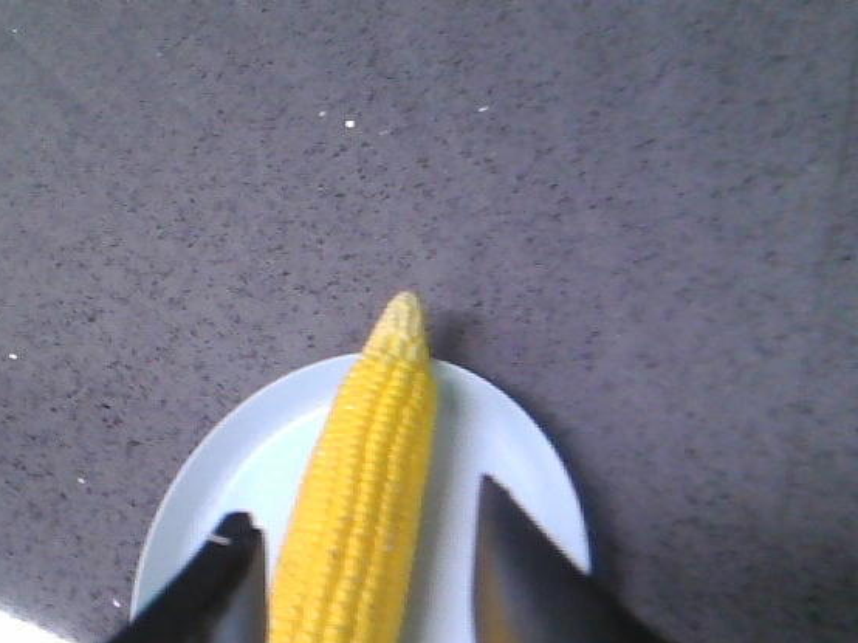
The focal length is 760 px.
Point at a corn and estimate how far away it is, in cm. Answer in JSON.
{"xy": [347, 557], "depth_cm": 25.5}
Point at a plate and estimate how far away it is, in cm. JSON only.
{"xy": [247, 468], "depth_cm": 33.8}
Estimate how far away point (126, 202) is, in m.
0.466
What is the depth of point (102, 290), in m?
0.440
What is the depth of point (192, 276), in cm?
41.5
